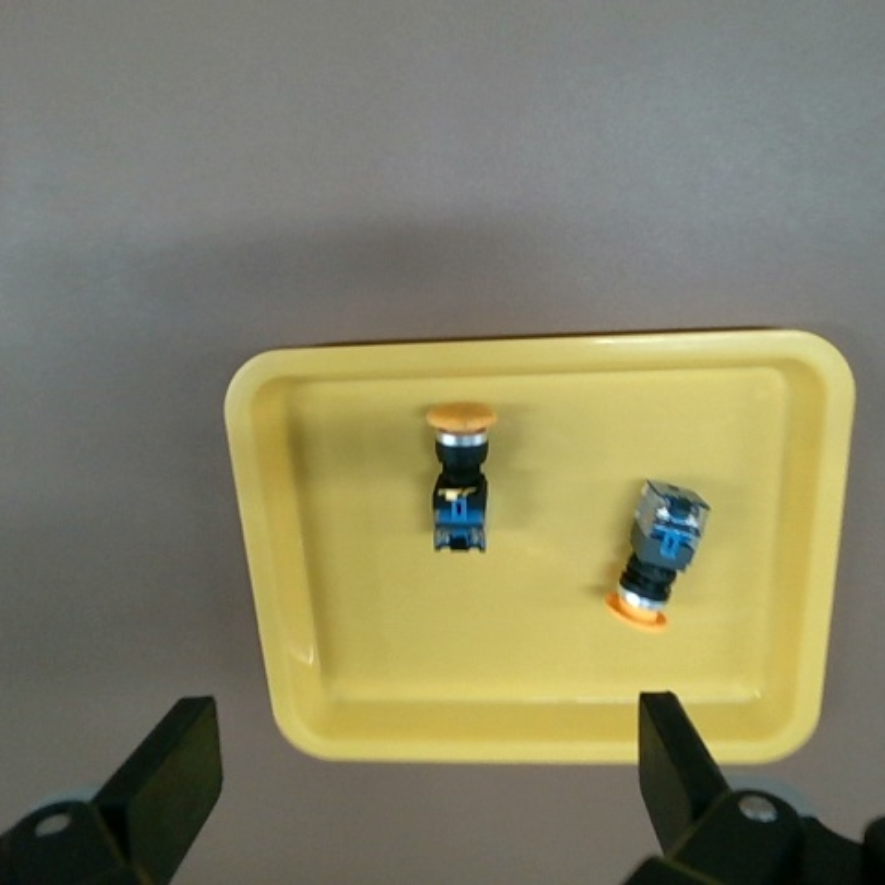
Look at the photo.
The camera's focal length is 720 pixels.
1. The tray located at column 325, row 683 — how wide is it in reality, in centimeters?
I'd put it at 33.3 centimeters.
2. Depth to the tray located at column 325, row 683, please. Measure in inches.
It's 18.6 inches away.
